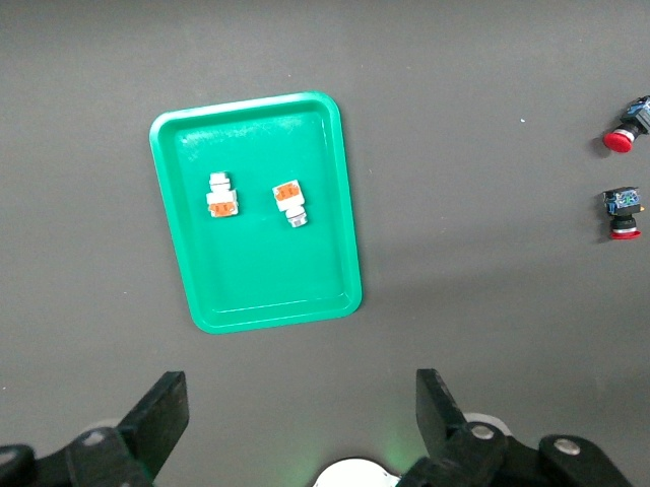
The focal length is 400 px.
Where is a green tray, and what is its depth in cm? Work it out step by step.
Position in the image: (254, 271)
Opposite edges: (241, 101), (273, 326)
Size in pixels = sqrt((273 - 241)**2 + (326 - 101)**2) = 227 px
Physical size ~ 33.2 cm
Depth = focal length * physical size / size in pixels = 400 * 33.2 / 227 = 58.5 cm
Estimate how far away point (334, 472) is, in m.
0.689
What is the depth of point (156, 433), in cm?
12.4
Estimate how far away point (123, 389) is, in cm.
66.1
